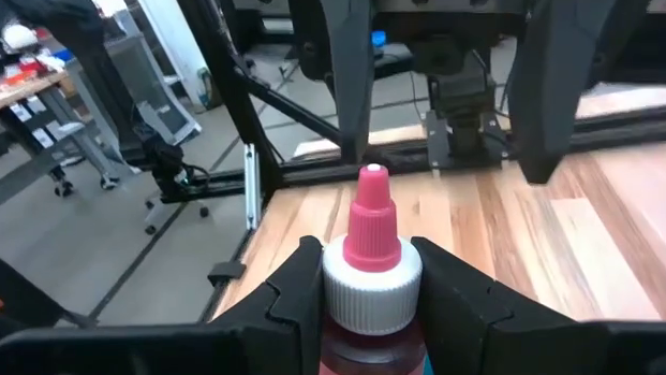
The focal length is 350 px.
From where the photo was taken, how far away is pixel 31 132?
3041mm

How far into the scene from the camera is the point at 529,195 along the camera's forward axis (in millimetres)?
493

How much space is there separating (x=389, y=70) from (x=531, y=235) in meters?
0.692

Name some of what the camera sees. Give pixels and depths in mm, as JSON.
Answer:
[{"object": "food coloring bottle", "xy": [372, 264], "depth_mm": 85}, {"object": "white cap", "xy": [370, 330], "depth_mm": 85}]

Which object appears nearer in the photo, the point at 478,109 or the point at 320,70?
the point at 320,70

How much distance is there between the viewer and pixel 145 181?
10.026ft

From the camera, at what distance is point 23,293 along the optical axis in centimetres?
163.3

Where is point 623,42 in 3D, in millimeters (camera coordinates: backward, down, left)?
(-108, -45, -91)

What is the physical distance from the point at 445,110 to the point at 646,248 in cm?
30.5

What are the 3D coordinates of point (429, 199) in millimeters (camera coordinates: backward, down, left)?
(-546, 18, -151)

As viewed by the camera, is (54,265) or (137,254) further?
(54,265)

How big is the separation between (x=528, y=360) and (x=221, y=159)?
120.91 inches

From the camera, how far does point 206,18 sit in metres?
0.512

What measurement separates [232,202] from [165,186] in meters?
1.632

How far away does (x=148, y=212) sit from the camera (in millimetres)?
2558

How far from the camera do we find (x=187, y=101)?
408.2 centimetres

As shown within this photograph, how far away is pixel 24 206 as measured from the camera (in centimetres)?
333.9

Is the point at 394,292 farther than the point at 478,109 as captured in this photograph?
No
